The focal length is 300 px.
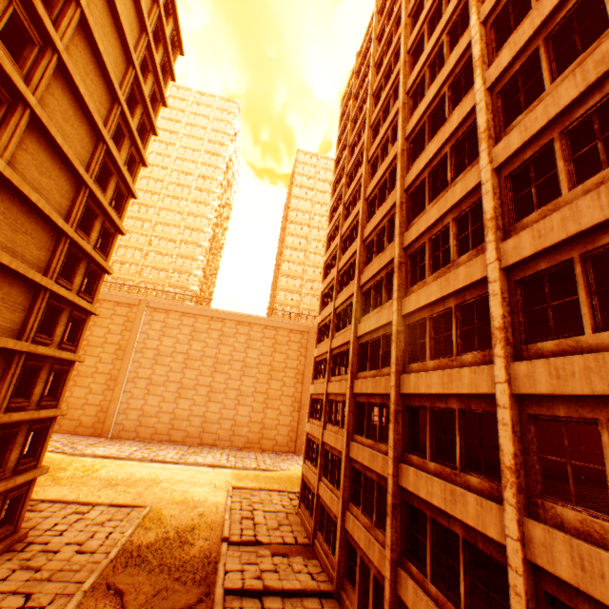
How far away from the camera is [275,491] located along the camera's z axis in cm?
2742

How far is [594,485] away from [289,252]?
5460 cm

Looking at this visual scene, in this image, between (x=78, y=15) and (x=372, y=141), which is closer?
(x=78, y=15)

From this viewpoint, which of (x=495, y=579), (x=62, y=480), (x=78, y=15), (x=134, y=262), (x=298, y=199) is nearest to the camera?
(x=495, y=579)

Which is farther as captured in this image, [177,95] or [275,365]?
[177,95]

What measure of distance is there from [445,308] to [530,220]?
342 centimetres

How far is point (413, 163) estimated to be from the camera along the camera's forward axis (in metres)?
14.7

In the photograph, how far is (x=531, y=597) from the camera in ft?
18.4

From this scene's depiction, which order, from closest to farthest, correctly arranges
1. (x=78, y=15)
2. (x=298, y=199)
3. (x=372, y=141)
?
(x=78, y=15)
(x=372, y=141)
(x=298, y=199)

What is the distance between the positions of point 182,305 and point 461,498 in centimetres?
4333

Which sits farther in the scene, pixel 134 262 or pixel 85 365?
pixel 134 262

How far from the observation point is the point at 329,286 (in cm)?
2575

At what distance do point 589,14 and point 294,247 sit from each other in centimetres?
5474

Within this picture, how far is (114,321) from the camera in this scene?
42.5m

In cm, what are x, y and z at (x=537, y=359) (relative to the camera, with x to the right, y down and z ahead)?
(486, 114, 636)

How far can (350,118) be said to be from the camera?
92.0 ft

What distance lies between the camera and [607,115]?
22.7 ft

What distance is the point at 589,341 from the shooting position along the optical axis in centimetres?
545

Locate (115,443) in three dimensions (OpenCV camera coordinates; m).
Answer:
(-21.87, 16.14, 35.25)

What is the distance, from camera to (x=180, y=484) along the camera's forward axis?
995 inches

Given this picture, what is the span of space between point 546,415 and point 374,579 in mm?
9763

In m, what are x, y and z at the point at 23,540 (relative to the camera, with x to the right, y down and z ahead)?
(-14.65, 12.32, 15.87)

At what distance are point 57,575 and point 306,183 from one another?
218 ft
